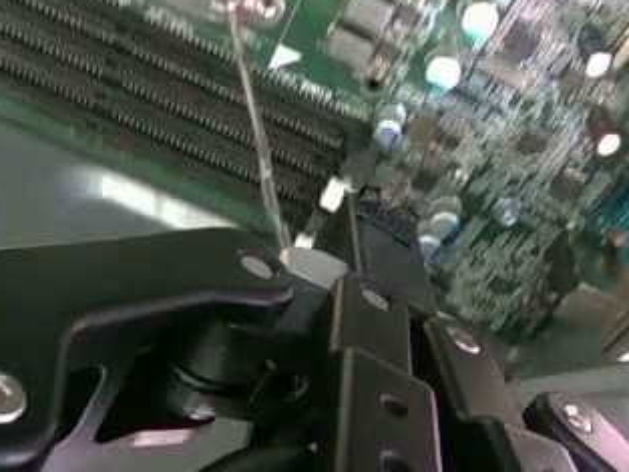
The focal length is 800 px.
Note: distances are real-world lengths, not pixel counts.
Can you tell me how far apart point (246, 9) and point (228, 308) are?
112mm

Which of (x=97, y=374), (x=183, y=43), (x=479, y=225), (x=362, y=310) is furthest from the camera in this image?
(x=479, y=225)

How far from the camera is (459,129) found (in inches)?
8.20

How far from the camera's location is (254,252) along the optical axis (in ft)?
0.38

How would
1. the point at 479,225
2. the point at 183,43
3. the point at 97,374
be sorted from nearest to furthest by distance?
the point at 97,374 < the point at 183,43 < the point at 479,225

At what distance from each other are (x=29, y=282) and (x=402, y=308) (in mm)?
58

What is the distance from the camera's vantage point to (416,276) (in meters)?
0.14

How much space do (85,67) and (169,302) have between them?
13.0 centimetres

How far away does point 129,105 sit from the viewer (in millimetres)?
215

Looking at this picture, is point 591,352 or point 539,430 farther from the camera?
point 591,352

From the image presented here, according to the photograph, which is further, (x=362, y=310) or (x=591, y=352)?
(x=591, y=352)

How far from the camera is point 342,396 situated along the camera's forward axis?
0.292 ft

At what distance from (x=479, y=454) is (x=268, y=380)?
3.0 cm

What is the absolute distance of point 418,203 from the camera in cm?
22.3

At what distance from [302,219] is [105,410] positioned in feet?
0.43

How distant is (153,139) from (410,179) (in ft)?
0.23

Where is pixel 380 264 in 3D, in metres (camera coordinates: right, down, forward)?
(0.011, 0.005, 0.138)

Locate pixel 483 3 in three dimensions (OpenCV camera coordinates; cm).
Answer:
(3.8, -5.2, 18.1)

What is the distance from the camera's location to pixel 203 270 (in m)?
0.11

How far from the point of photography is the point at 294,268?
12.7 centimetres

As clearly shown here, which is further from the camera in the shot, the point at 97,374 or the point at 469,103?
the point at 469,103

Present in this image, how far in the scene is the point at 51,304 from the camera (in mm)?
86

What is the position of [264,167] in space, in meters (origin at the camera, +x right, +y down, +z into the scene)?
(-0.014, -0.018, 0.216)
